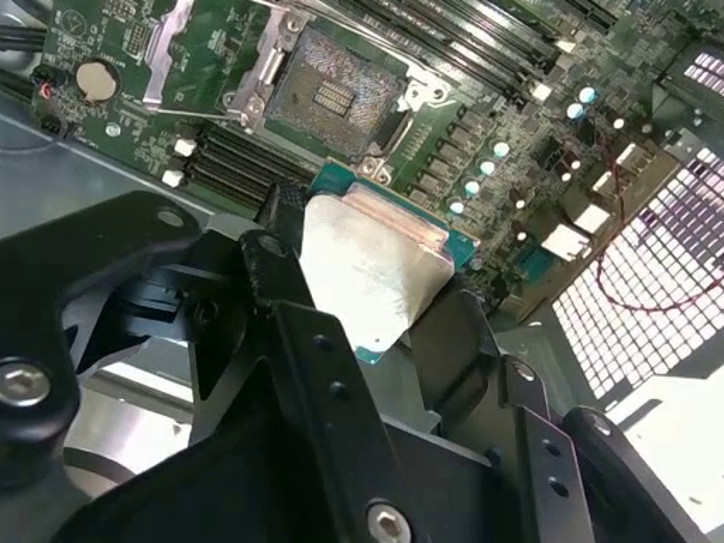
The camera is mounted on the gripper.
(1) Given the point at (697,292) and the point at (608,490), return the one closer to the camera.
Solution: point at (608,490)
(2) Is the point at (44,288) out past 0.1 metres from the camera?
Solution: No.
(3) How far off is the point at (209,90) from whoever took this picture? (Unit: m) Just the number.
Solution: 0.294
(4) How far off is the point at (333,215) from whoever took this picture? (Unit: m) Just the number.
Solution: 0.136
(5) Give me the range from the camera to the point at (312,121). (Unit: m) Just the number.
Solution: 0.301
(6) what depth is the point at (308,319) at
(Unit: m) Just the number.
Solution: 0.089
(7) Judging from the image, how far is the point at (608,490) from the point at (333,215)? (Unit: m) Just the number.
Solution: 0.082
(8) What is the true 3D distance from the point at (209,90) to the point at (697,292)? (Unit: m) Just the number.
Solution: 0.252
